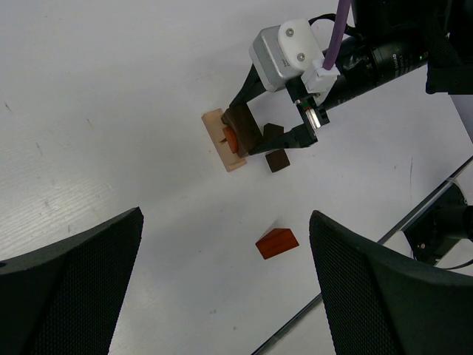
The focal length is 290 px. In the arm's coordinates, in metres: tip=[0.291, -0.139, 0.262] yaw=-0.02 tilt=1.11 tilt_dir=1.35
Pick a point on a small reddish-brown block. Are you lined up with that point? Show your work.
Small reddish-brown block: pixel (279, 239)
Going straight down, the gripper lands at: (160, 225)
Offset right in the image ≈ 0.166 m
Offset up in the image ≈ -0.018 m
Image right, in the arm's axes = (cos(yaw), sin(yaw)) = (cos(-0.02), sin(-0.02)) = (1.000, -0.020)
Image up, in the arm's axes = (-sin(yaw), cos(yaw)) = (0.020, 1.000)
Move = offset right × image right + offset up × image up = 0.166 × (1.000, -0.020) + (-0.018) × (0.020, 1.000) = (0.166, -0.021) m
Goal = tip + move = (0.291, -0.139) + (0.166, -0.021) = (0.457, -0.160) m
Distance to move = √(0.166² + (-0.021)²) = 0.167 m
Lined up (within 0.02 m)? 0.167 ≥ 0.02, so no
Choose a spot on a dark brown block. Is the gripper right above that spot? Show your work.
Dark brown block: pixel (278, 160)
Going straight down, the gripper lands at: (160, 225)
Offset right in the image ≈ 0.172 m
Offset up in the image ≈ 0.102 m
Image right, in the arm's axes = (cos(yaw), sin(yaw)) = (cos(-0.02), sin(-0.02)) = (1.000, -0.020)
Image up, in the arm's axes = (-sin(yaw), cos(yaw)) = (0.020, 1.000)
Move = offset right × image right + offset up × image up = 0.172 × (1.000, -0.020) + 0.102 × (0.020, 1.000) = (0.174, 0.099) m
Goal = tip + move = (0.291, -0.139) + (0.174, 0.099) = (0.465, -0.040) m
Distance to move = √(0.174² + 0.099²) = 0.200 m
Lined up (within 0.02 m)? 0.200 ≥ 0.02, so no
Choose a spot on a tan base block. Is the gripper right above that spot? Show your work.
Tan base block: pixel (232, 162)
Going straight down, the gripper lands at: (160, 225)
Offset right in the image ≈ 0.095 m
Offset up in the image ≈ 0.093 m
Image right, in the arm's axes = (cos(yaw), sin(yaw)) = (cos(-0.02), sin(-0.02)) = (1.000, -0.020)
Image up, in the arm's axes = (-sin(yaw), cos(yaw)) = (0.020, 1.000)
Move = offset right × image right + offset up × image up = 0.095 × (1.000, -0.020) + 0.093 × (0.020, 1.000) = (0.097, 0.091) m
Goal = tip + move = (0.291, -0.139) + (0.097, 0.091) = (0.388, -0.048) m
Distance to move = √(0.097² + 0.091²) = 0.133 m
Lined up (within 0.02 m)? 0.133 ≥ 0.02, so no
